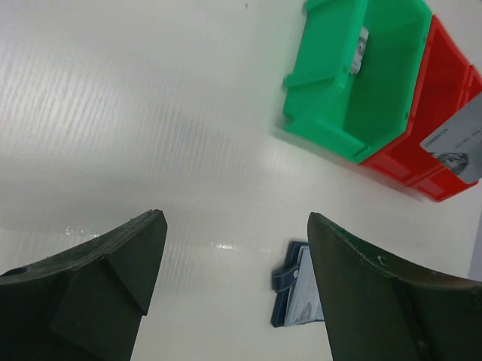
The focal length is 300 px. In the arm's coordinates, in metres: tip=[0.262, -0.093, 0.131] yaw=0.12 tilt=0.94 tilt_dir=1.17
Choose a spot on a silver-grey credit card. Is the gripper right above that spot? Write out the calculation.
Silver-grey credit card: pixel (456, 143)
Spot straight below the gripper: (158, 188)
Gap right in the image: about 0.204 m
Gap up in the image: about 0.040 m
Image right, in the arm's axes = (cos(yaw), sin(yaw)) = (cos(0.12), sin(0.12)) = (0.993, 0.120)
Image up, in the arm's axes = (-sin(yaw), cos(yaw)) = (-0.120, 0.993)
Move = gap right * image right + gap up * image up = 0.204 * (0.993, 0.120) + 0.040 * (-0.120, 0.993) = (0.198, 0.064) m
Goal = tip + move = (0.262, -0.093) + (0.198, 0.064) = (0.460, -0.029) m
Length of the move = sqrt(0.198^2 + 0.064^2) = 0.208 m
Lined up (within 0.02 m)? 0.208 >= 0.02, so no
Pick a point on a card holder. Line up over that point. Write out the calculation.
Card holder: pixel (296, 297)
Spot straight below the gripper: (158, 188)
Gap right in the image: about 0.154 m
Gap up in the image: about -0.137 m
Image right, in the arm's axes = (cos(yaw), sin(yaw)) = (cos(0.12), sin(0.12)) = (0.993, 0.120)
Image up, in the arm's axes = (-sin(yaw), cos(yaw)) = (-0.120, 0.993)
Move = gap right * image right + gap up * image up = 0.154 * (0.993, 0.120) + (-0.137) * (-0.120, 0.993) = (0.169, -0.118) m
Goal = tip + move = (0.262, -0.093) + (0.169, -0.118) = (0.431, -0.211) m
Length of the move = sqrt(0.169^2 + (-0.118)^2) = 0.206 m
Lined up before moving (within 0.02 m)? 0.206 >= 0.02, so no
